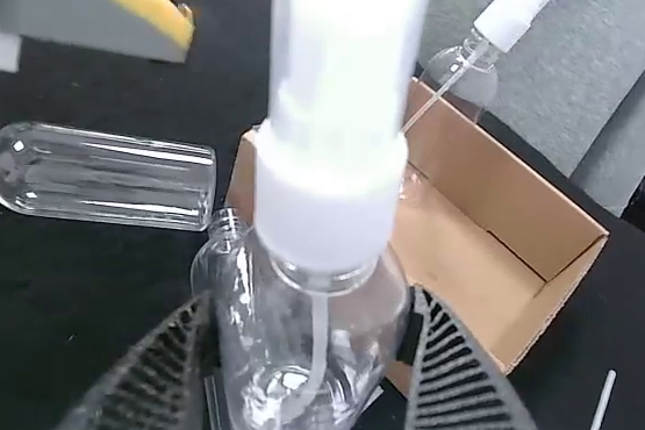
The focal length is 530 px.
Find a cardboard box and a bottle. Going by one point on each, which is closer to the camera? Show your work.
Cardboard box: at (487, 235), depth ≈ 34.7 cm
Bottle: at (42, 170), depth ≈ 22.9 cm
Comparison: 22.9 < 34.7
Closer: bottle
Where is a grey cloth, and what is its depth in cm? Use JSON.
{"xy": [593, 92], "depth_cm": 44.0}
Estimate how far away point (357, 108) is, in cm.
7.4
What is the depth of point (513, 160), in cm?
32.0
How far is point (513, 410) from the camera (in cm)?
9.2
